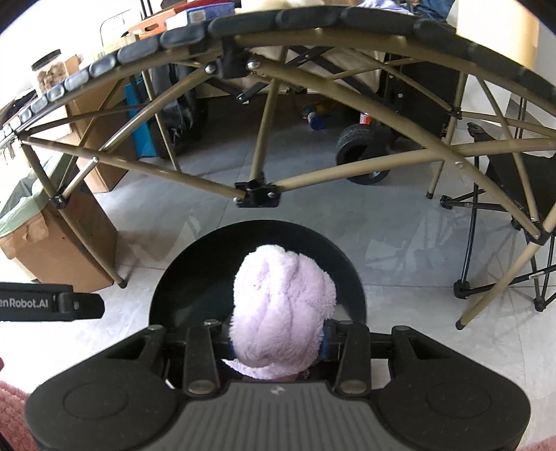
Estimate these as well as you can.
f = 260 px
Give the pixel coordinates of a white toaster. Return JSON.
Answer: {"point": null}
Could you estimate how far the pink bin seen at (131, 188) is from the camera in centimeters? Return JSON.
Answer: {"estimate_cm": null}
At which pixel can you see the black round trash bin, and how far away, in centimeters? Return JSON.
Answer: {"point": [181, 278], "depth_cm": 29}
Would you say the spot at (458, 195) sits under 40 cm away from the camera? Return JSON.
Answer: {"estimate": false}
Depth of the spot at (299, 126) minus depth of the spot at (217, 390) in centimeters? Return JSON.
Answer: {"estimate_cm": 96}
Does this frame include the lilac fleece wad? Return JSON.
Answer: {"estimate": true}
